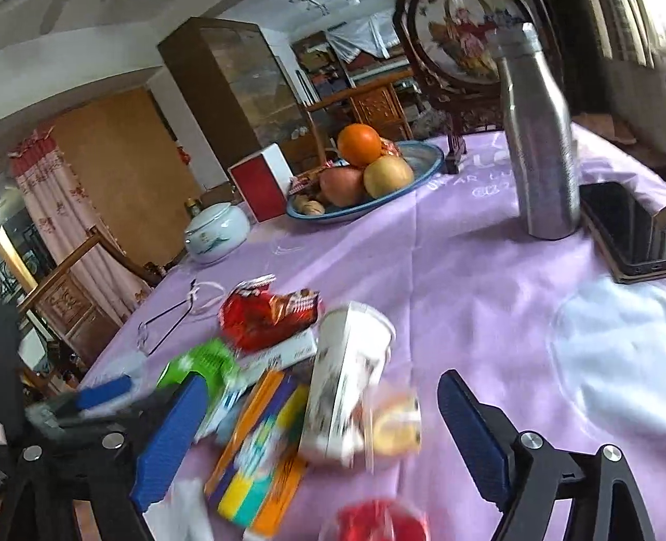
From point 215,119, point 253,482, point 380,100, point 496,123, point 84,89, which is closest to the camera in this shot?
point 253,482

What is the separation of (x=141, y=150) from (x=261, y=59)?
1.531 m

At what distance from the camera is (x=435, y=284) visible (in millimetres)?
294

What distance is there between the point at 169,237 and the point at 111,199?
56.4 centimetres

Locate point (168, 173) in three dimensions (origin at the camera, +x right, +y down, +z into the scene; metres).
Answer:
(-1.324, -0.805, 2.274)

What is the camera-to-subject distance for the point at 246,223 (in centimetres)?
61.9

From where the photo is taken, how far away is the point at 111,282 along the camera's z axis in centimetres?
165.0

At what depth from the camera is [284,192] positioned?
0.646 m

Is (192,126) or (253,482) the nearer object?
(253,482)

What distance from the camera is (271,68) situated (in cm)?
280.0

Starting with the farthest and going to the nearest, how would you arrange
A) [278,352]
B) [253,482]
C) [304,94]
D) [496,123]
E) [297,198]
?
[304,94]
[297,198]
[496,123]
[278,352]
[253,482]

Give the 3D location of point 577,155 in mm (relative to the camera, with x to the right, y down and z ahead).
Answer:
(382, -186, 367)

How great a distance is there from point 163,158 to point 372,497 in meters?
2.730

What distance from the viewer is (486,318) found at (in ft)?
0.768

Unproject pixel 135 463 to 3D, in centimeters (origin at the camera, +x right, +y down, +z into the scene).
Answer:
(-5.0, 4.8, 5.8)

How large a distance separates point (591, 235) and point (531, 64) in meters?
0.176

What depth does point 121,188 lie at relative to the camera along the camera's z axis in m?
1.823

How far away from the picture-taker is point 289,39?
4339mm

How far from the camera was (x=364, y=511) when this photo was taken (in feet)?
0.415

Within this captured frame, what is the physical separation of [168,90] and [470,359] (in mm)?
2876

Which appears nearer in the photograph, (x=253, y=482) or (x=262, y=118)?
(x=253, y=482)

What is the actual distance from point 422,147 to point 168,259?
209.8 cm

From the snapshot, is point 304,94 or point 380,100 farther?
point 304,94
